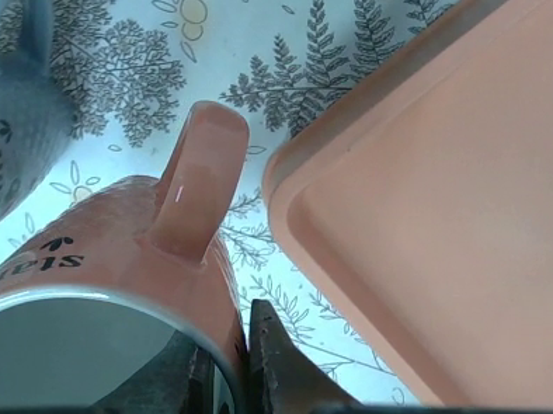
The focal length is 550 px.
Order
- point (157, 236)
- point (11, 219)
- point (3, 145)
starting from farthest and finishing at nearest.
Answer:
point (11, 219) → point (3, 145) → point (157, 236)

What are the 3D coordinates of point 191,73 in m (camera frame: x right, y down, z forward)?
(-0.035, -0.054, 0.227)

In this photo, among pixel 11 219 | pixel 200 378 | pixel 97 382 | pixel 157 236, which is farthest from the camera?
pixel 11 219

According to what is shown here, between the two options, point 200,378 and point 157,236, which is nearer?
point 200,378

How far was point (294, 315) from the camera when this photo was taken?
0.258 m

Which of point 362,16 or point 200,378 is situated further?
point 362,16

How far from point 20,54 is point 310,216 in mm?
127

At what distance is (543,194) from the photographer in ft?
0.705

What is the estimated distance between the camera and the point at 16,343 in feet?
0.390

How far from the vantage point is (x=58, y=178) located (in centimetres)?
24.7

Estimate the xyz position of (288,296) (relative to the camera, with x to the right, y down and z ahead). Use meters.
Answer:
(0.005, 0.042, 0.255)

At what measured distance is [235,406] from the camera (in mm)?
109

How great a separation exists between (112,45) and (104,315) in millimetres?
138

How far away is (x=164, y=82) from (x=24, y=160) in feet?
0.239

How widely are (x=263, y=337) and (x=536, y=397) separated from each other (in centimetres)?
18.5

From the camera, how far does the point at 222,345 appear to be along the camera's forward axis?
0.104m

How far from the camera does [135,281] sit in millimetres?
102

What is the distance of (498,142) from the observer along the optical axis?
21.0cm

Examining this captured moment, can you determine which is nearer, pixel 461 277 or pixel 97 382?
pixel 97 382

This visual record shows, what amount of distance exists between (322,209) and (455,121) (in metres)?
0.059

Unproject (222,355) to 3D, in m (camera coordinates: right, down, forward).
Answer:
(-0.010, 0.028, 0.103)

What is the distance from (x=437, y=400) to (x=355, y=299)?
2.18 inches

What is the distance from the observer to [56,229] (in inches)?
4.78
